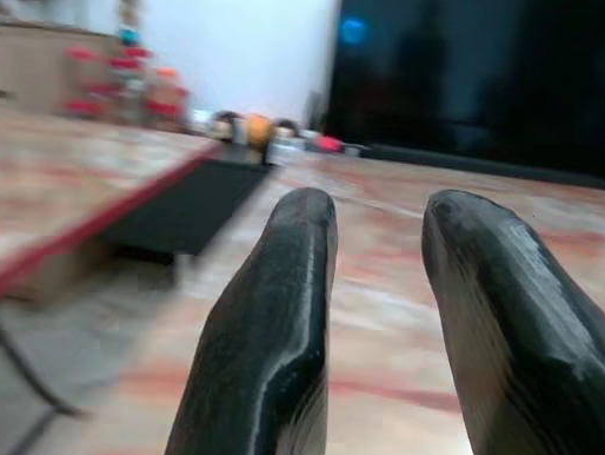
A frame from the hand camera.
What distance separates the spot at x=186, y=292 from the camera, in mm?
376 mm.
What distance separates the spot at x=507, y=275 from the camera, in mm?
66 mm.
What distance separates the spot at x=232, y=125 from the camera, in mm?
1308 mm.
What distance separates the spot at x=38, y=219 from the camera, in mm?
501 mm.
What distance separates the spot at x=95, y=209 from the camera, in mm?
553 mm.
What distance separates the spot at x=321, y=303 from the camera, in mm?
64 mm.
